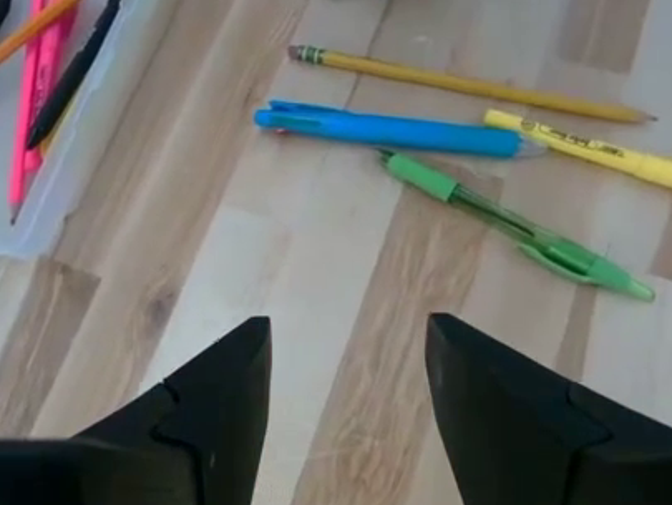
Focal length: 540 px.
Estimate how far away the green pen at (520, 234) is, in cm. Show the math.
Real size: about 13.5 cm
Edges: (384, 162), (645, 300)
Apparent size = sqrt((645 - 384)^2 + (300 - 162)^2) = 295 px
Distance = focal length * real size / apparent size = 540 * 13.5 / 295 = 24.7 cm
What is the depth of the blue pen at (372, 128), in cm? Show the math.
Real size: about 14.5 cm
Edges: (256, 114), (539, 149)
Apparent size = sqrt((539 - 256)^2 + (149 - 114)^2) = 285 px
Distance = focal length * real size / apparent size = 540 * 14.5 / 285 = 27.5 cm
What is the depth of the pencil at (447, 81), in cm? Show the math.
Real size: about 19.0 cm
Edges: (290, 52), (652, 120)
Apparent size = sqrt((652 - 290)^2 + (120 - 52)^2) = 368 px
Distance = focal length * real size / apparent size = 540 * 19.0 / 368 = 27.9 cm
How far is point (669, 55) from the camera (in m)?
0.273
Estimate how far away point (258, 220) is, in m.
0.278
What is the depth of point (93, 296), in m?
0.279
